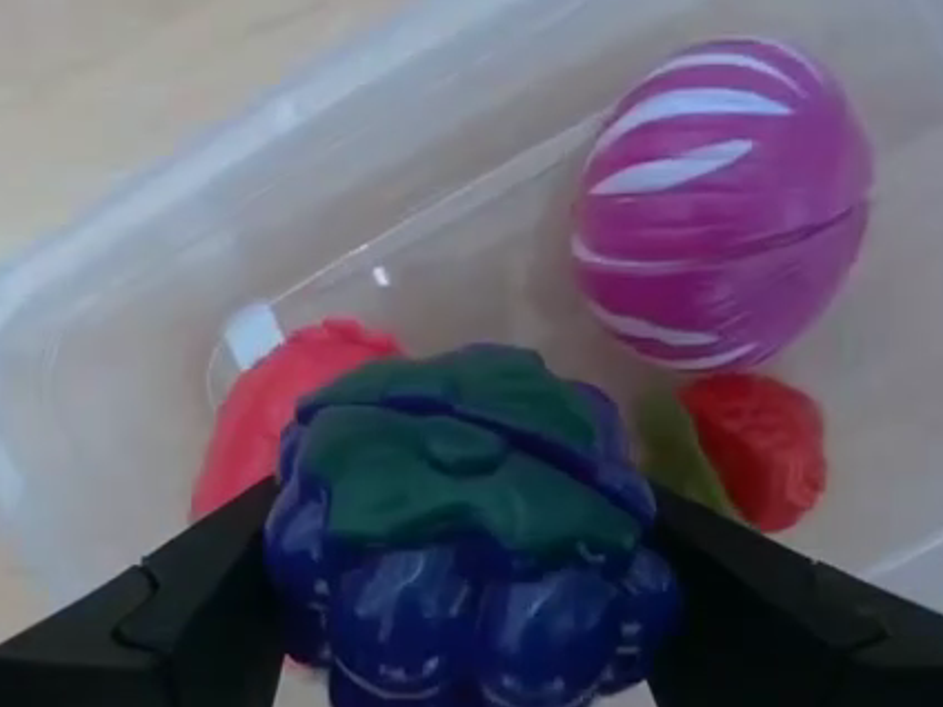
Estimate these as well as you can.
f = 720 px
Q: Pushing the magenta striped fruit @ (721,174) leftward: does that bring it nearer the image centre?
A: yes
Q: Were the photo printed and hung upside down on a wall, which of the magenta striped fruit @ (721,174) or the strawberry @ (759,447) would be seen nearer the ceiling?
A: the strawberry
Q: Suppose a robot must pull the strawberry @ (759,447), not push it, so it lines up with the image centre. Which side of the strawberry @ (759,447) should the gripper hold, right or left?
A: left
